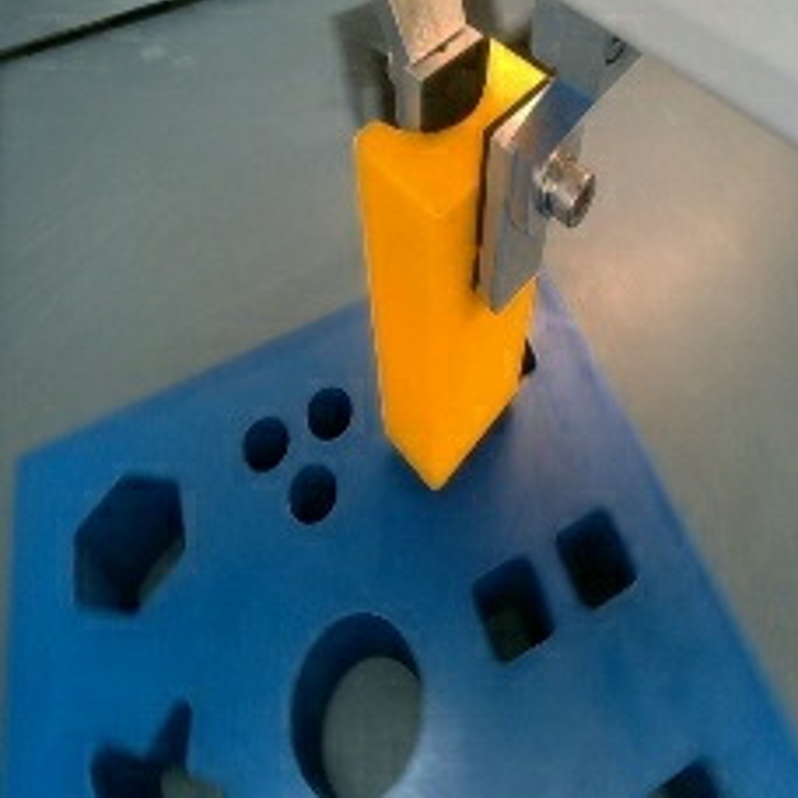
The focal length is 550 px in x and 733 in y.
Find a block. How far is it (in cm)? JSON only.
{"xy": [449, 365], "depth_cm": 15.8}
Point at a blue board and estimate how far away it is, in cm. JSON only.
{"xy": [201, 565], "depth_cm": 19.7}
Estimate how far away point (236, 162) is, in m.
0.365
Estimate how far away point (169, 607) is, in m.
0.190
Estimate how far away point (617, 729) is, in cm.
17.0
